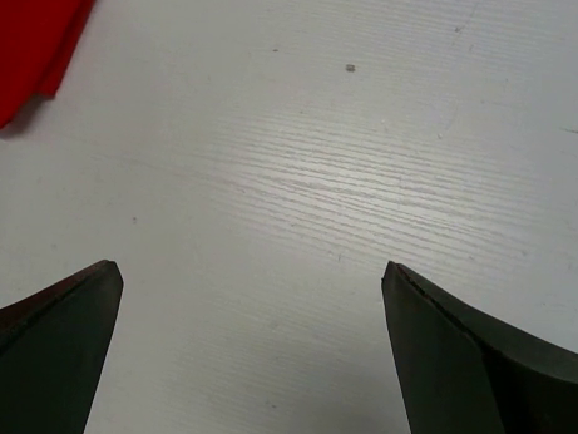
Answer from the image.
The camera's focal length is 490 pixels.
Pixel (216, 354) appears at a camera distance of 33.3 cm.
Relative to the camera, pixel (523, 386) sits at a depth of 7.0 cm.
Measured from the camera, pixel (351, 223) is 32.5 cm away.
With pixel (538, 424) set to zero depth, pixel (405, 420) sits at 23.8 cm.
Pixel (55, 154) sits 37.7 cm from the camera.
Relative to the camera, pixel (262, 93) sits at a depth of 34.8 cm.
